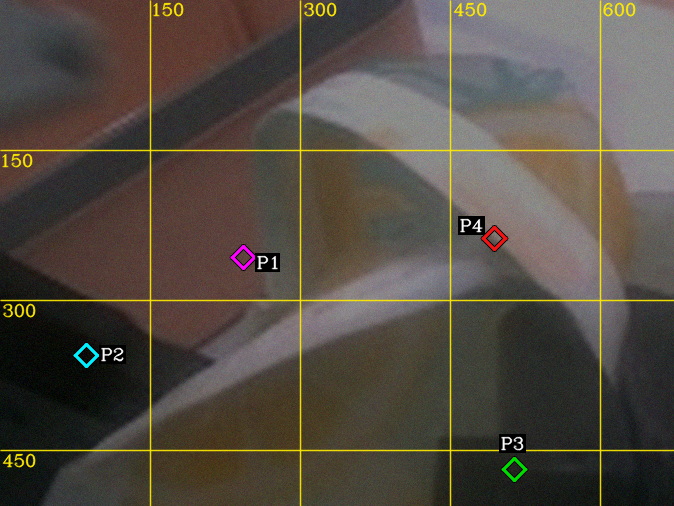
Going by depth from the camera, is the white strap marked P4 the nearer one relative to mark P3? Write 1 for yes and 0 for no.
0

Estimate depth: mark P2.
159 millimeters

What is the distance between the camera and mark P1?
360 millimeters

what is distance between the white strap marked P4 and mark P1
263 millimeters

